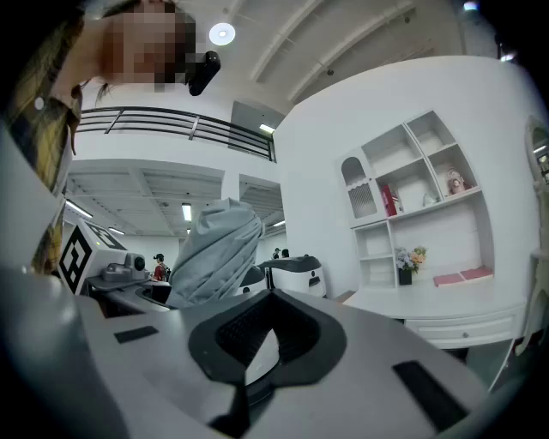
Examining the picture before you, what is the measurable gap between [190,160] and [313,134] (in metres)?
1.74

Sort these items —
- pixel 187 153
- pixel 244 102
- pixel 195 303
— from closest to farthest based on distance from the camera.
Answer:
pixel 195 303
pixel 187 153
pixel 244 102

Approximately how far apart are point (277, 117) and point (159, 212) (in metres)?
4.36

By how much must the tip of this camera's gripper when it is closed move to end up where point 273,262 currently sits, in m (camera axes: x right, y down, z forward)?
(-0.008, 0.339, 1.106)

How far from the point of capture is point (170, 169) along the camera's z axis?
56.51 inches

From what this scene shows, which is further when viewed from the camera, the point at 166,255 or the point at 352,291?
the point at 166,255

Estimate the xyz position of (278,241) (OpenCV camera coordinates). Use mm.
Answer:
(143, 772, 5127)

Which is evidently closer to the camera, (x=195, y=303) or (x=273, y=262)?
(x=195, y=303)

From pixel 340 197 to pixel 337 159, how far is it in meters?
0.41

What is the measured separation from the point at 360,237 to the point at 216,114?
11.110 feet

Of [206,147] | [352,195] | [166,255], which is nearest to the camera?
[352,195]

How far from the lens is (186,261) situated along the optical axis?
10.0cm

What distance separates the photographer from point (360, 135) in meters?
1.04

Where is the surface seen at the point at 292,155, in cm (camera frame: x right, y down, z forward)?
(28.4, -109.3, 197.9)

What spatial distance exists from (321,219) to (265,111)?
356.3cm

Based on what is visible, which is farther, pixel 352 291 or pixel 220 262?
pixel 352 291

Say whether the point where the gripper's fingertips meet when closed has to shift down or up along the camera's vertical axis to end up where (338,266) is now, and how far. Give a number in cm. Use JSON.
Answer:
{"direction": "down", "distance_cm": 41.7}

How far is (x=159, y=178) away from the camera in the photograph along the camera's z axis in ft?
6.03

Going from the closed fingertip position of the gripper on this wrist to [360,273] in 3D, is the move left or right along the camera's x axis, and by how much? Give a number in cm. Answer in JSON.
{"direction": "right", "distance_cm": 67.0}

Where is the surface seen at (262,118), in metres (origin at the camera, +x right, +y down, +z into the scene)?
(-0.435, -3.544, 3.737)

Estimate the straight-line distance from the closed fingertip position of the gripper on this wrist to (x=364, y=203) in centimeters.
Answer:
103.5

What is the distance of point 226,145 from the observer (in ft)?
7.03

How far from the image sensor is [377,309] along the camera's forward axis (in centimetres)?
49.3

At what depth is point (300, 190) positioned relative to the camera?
70.83 inches

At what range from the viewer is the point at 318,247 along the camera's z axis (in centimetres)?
150.3

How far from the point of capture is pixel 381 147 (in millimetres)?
832

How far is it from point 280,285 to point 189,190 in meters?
2.57
